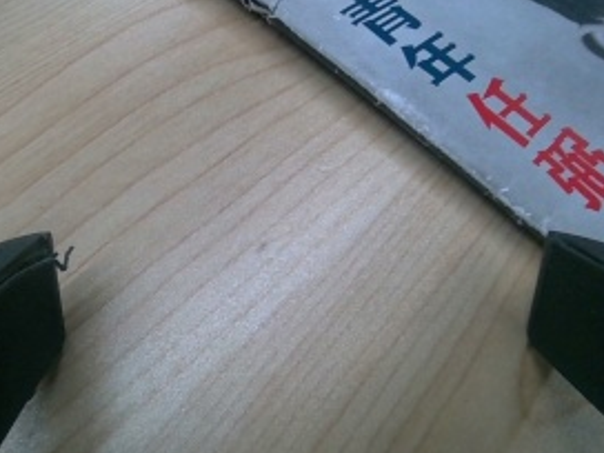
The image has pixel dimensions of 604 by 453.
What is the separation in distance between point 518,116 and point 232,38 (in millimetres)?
74

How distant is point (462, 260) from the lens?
107mm

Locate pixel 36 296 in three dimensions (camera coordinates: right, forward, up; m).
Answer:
(-0.041, 0.070, -0.011)

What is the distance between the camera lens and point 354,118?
0.12 meters

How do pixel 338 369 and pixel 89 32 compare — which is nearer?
pixel 338 369

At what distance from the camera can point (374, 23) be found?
127 mm

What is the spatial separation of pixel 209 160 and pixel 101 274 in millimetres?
35

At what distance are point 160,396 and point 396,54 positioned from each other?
0.316 ft

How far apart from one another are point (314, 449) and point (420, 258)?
4.4cm

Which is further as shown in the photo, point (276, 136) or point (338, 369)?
point (276, 136)

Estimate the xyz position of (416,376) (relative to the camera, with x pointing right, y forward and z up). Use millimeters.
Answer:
(21, 96, -29)

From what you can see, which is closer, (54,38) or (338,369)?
(338,369)

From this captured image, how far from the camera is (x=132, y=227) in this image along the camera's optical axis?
0.332 ft

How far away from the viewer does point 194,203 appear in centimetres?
10.5

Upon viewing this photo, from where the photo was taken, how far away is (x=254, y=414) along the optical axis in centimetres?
8.9

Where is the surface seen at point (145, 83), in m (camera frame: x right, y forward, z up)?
(-0.040, 0.118, 0.037)

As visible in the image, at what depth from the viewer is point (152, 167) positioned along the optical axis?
4.24 inches

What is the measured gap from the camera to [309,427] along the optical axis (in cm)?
8.9

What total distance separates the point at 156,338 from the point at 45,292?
26mm

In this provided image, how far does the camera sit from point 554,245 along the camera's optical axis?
84mm
